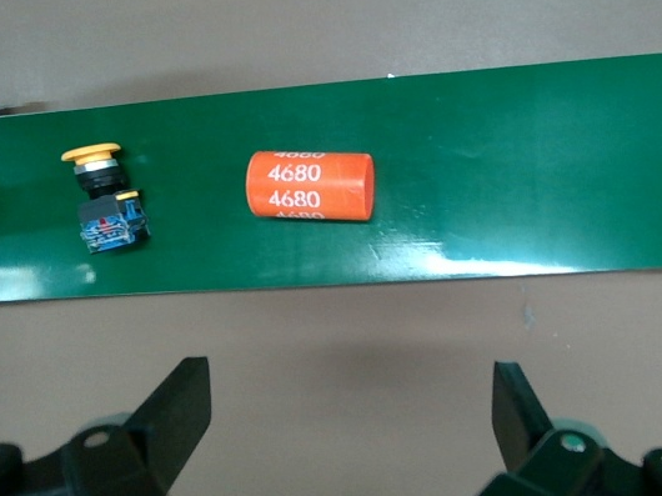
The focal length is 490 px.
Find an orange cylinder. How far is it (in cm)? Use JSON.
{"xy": [289, 184], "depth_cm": 32.7}
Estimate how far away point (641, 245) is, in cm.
33.2
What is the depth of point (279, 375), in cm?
44.7
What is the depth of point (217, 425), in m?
0.46
